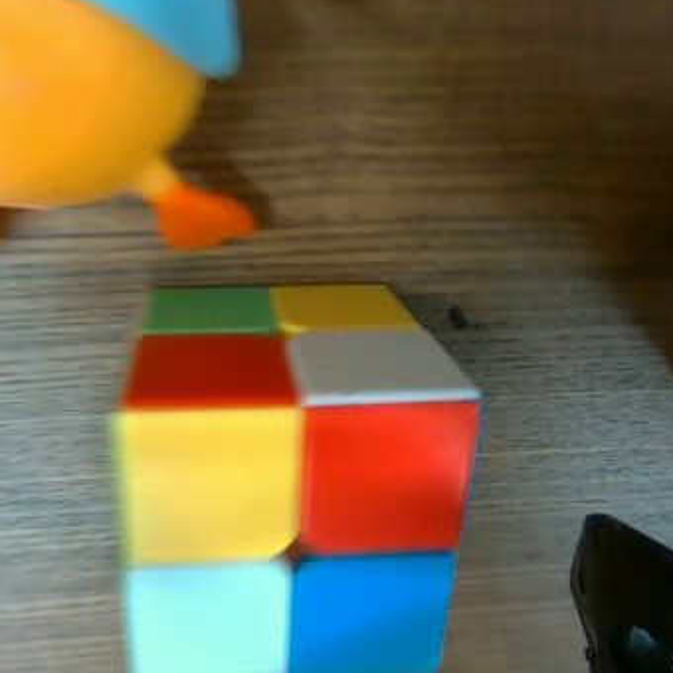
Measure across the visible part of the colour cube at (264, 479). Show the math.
True size ~ 4.9 cm
Opposite edges: (121, 479), (470, 479)
Size in pixels = 470 - 121 = 349 px
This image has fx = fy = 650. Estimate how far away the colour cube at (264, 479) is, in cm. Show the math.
Depth = focal length * true size / size in pixels = 650 * 4.9 / 349 = 9.1 cm
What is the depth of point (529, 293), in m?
0.135
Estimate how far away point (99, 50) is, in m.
0.075
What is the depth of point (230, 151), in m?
0.121
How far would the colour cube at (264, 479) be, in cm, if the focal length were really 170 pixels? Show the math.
Depth = focal length * true size / size in pixels = 170 * 4.9 / 349 = 2.4 cm
